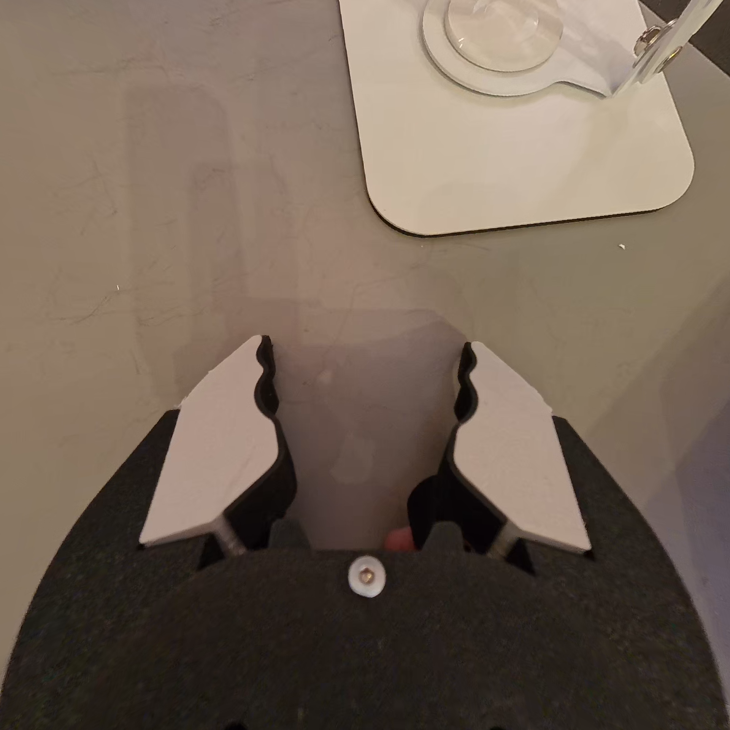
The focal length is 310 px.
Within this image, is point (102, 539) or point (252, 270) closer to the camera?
point (102, 539)

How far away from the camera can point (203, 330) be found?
0.143 meters

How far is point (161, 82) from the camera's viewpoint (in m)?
0.166

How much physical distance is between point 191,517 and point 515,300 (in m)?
0.151

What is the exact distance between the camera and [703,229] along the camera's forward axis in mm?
155

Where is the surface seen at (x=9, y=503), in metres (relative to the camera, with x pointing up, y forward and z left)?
(-0.058, 0.127, 0.148)

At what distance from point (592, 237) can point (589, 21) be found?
128 mm

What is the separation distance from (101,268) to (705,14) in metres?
0.285

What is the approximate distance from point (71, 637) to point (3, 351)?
15.9 cm

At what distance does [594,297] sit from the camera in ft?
0.486

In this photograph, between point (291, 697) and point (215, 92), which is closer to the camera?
point (291, 697)

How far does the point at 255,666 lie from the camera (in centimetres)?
4.0

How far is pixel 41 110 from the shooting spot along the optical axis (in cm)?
16.1

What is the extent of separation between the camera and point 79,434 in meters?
0.133

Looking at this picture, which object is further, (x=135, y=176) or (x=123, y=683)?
(x=135, y=176)

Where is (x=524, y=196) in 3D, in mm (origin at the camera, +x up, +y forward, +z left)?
(85, 154, -80)

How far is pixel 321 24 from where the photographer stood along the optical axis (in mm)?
175
